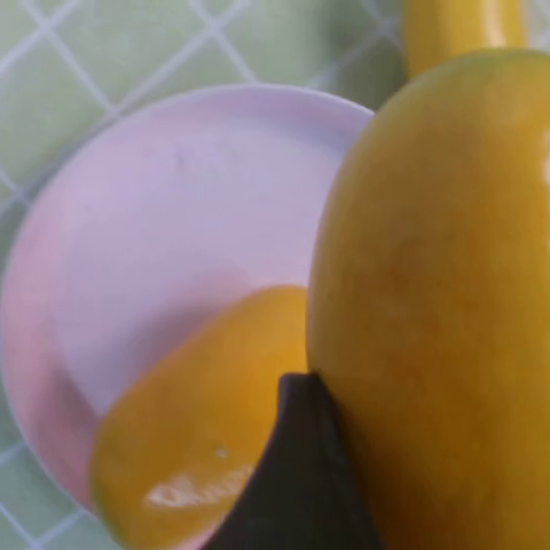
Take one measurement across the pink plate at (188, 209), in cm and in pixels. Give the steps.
Physical size ~ 16.6 cm
Edges: (10, 405), (313, 91)
Apparent size = sqrt((313 - 10)**2 + (405 - 91)**2) = 436 px
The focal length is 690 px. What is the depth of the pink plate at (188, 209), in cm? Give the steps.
Distance from the camera = focal length * physical size / apparent size = 690 * 16.6 / 436 = 26.3 cm
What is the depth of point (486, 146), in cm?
8.4
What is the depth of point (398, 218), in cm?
9.1
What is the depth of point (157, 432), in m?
0.229
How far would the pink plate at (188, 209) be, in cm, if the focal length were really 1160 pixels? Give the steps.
Distance from the camera = focal length * physical size / apparent size = 1160 * 16.6 / 436 = 44.2 cm
